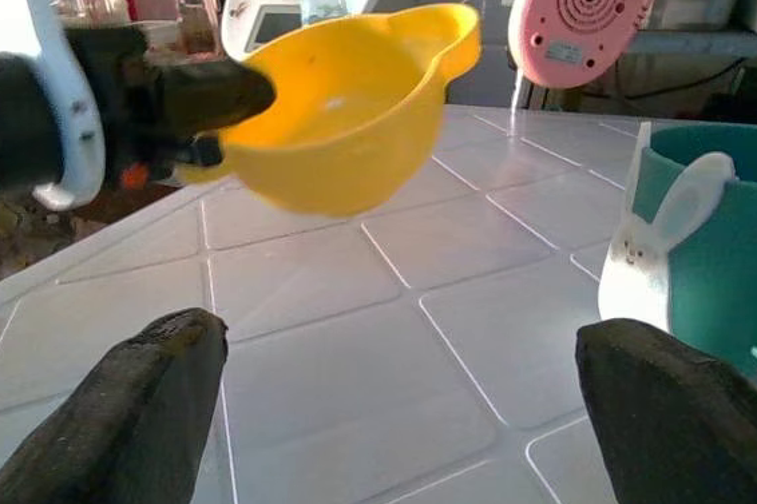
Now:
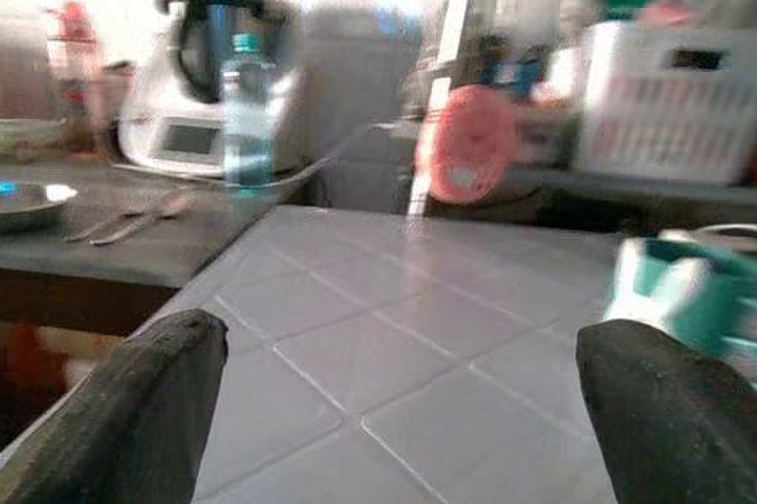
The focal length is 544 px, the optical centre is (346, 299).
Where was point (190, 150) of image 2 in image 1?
hidden
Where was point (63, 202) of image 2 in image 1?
hidden
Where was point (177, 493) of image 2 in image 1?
on the gripper
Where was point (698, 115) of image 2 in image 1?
out of view
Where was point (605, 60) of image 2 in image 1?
out of view
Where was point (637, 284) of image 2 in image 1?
[636, 202]
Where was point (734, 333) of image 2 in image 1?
out of view
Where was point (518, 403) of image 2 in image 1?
[445, 355]
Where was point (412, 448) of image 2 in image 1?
[257, 396]
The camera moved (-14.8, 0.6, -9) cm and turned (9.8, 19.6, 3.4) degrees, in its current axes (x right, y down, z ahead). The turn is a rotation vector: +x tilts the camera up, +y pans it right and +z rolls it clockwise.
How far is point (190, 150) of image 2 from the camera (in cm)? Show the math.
Same point in image 1: hidden, so can't triangulate
Estimated depth ≈ 89.2 cm
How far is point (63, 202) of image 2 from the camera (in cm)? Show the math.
Same point in image 1: hidden, so can't triangulate
Estimated depth ≈ 62.5 cm
